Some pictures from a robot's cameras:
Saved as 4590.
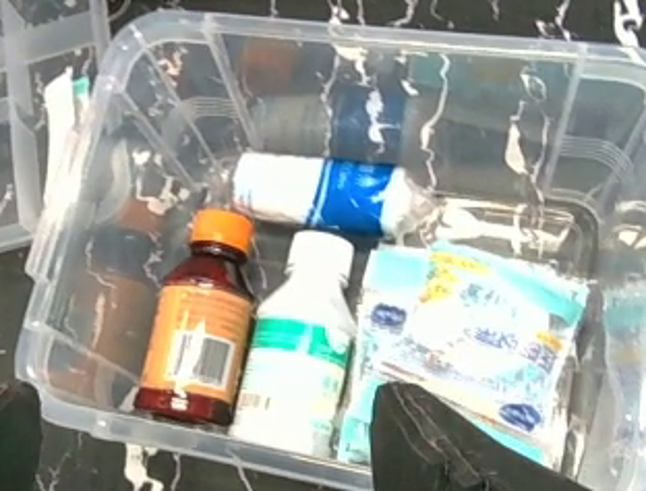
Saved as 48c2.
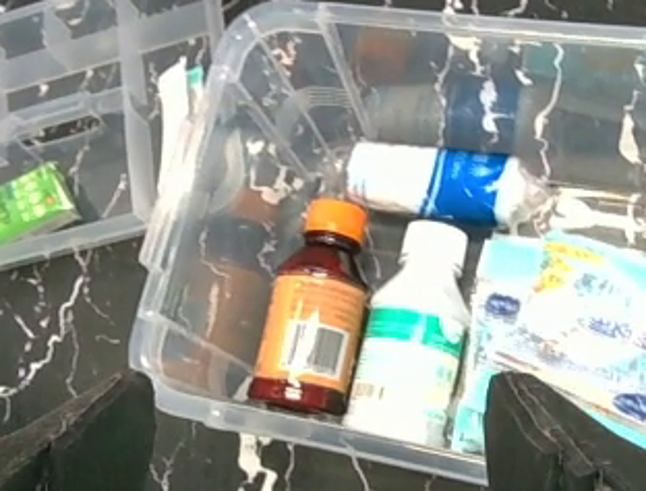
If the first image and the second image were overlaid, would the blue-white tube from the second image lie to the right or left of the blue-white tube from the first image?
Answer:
right
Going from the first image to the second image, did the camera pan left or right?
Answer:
left
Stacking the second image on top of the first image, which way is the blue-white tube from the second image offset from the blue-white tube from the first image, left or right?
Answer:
right
